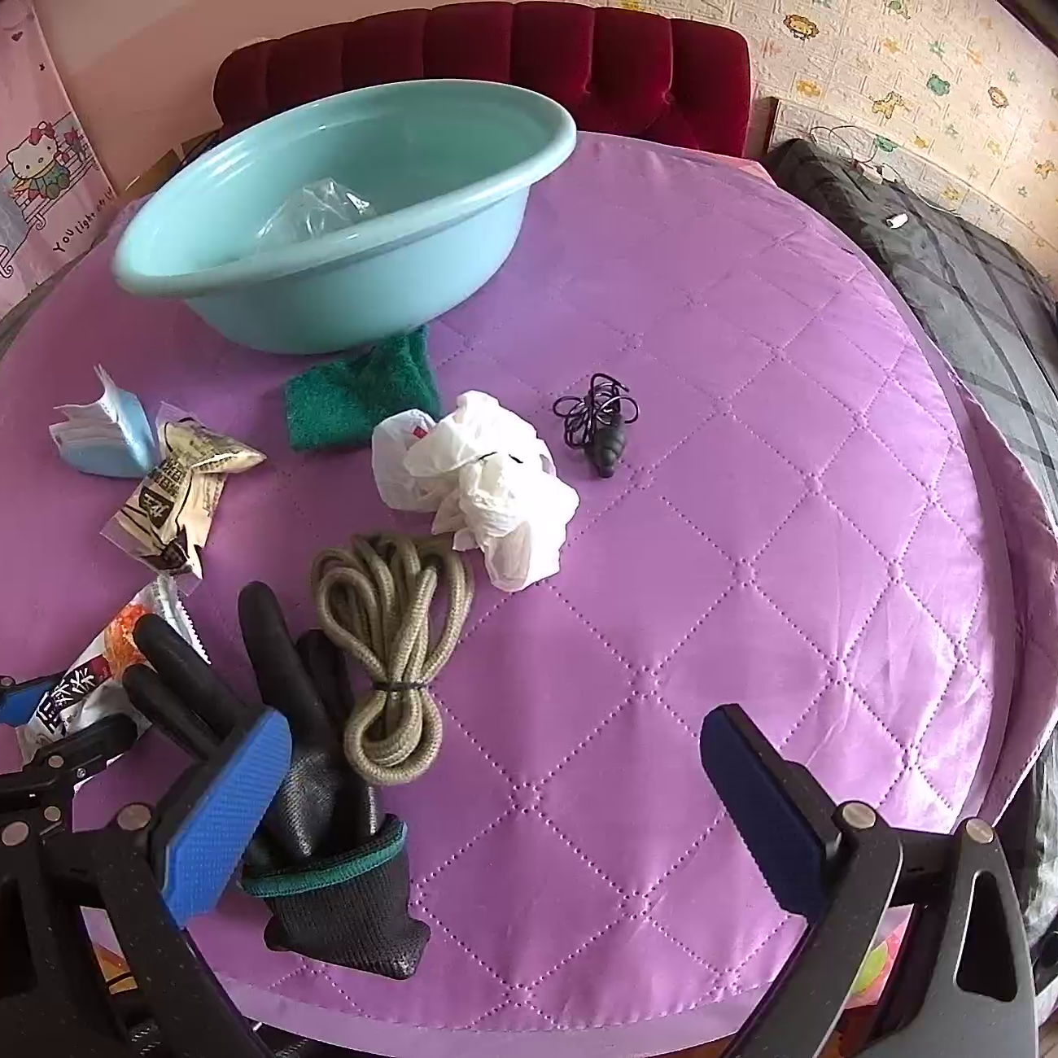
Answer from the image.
Input: To check whether a tray fits between them, you run a ruler from the small packet at <162, 526> toward the black glove at <334, 883>. Which way in the picture does it point, left or right?
Output: right
Input: If the camera were centred on the black glove at <334, 883> and should pan to centre the small packet at <162, 526>, which pan direction would be an error, left or right?
Output: right
Input: Should someone behind the camera, looking the same way, grab the purple quilted cover at <817, 541> with their right or left hand if they want to reach across their body?
Output: left
Input: After the wrist spins the camera 360 degrees about its viewing axis, where does the purple quilted cover at <817, 541> appear, right or left?
Output: right
